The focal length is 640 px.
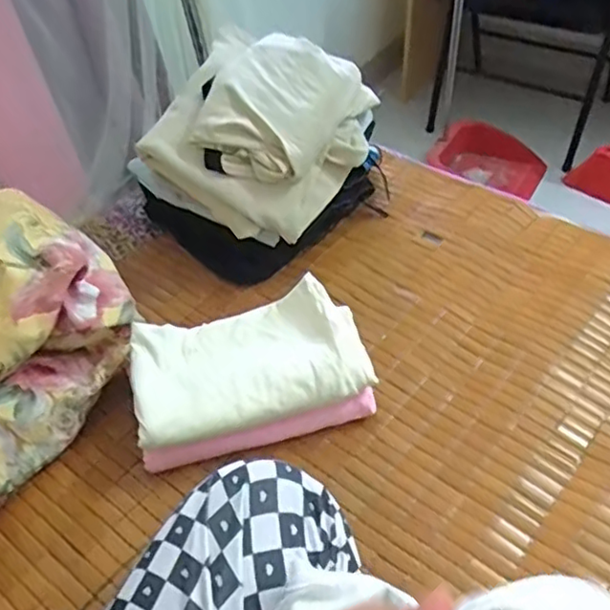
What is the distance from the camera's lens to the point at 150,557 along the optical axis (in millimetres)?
458

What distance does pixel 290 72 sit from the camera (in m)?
0.78

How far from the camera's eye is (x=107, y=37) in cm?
95.5

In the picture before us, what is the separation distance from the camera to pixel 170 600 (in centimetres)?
42.6

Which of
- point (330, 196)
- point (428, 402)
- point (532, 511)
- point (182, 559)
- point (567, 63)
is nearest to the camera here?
point (182, 559)

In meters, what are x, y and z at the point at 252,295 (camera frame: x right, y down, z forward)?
(-0.063, -0.011, 0.777)

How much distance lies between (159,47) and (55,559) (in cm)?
82.1

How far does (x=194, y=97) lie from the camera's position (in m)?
0.77

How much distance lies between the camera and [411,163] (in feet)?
3.32

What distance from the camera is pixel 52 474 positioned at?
0.64 meters

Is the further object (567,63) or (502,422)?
(567,63)

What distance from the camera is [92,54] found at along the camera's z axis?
3.108 feet

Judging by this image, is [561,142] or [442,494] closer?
[442,494]

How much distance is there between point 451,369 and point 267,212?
273 mm

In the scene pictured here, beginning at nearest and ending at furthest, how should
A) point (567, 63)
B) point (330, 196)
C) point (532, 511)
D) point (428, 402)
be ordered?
point (532, 511) → point (428, 402) → point (330, 196) → point (567, 63)

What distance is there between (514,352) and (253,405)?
0.31 metres

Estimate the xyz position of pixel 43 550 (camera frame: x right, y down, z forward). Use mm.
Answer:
(-235, 221, 580)

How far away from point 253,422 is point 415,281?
11.88 inches

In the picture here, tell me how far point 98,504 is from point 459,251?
529 mm

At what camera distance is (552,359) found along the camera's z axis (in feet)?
2.36

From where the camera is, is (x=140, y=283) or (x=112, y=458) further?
(x=140, y=283)

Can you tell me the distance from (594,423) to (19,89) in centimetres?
72.7

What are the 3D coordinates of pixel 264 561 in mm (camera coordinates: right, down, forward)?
(-27, 173, 434)
